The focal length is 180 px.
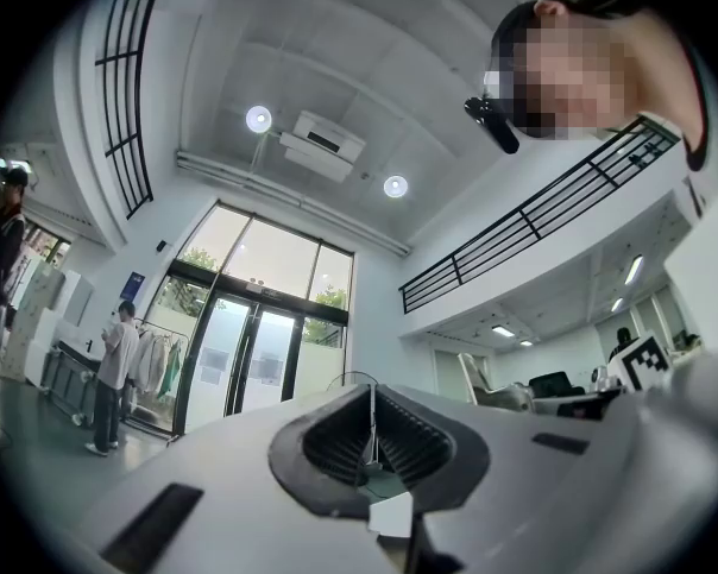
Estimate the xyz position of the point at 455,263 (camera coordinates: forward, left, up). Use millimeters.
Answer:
(3340, -1966, 500)

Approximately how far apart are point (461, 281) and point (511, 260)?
100.8 centimetres

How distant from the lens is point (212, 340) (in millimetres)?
2418

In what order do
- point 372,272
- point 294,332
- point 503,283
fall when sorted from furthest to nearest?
point 372,272
point 294,332
point 503,283

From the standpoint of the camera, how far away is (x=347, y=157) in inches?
134.96

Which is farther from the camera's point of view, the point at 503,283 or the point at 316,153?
the point at 316,153

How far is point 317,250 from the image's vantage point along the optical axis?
4.32 metres

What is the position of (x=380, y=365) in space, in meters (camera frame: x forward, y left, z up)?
(3.446, -0.439, -1.610)

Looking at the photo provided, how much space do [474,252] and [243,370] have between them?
15.446 ft

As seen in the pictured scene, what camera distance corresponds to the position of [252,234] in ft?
11.94

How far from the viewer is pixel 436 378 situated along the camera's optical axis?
3956 mm

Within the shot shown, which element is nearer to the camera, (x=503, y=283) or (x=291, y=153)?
(x=503, y=283)

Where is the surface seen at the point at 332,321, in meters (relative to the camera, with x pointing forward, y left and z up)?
(3.615, 0.552, -0.707)

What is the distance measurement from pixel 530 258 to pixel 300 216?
15.261 ft

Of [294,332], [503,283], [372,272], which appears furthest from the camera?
[372,272]

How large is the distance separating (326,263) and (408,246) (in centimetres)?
239.4

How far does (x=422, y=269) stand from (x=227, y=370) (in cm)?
450.0

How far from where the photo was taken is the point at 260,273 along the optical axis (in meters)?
3.35

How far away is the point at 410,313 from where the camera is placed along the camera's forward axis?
12.893 feet

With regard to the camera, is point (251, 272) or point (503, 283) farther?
point (251, 272)

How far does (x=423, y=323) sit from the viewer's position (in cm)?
348.5

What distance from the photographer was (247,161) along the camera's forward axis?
378.1 centimetres

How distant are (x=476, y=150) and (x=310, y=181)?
14.570 feet
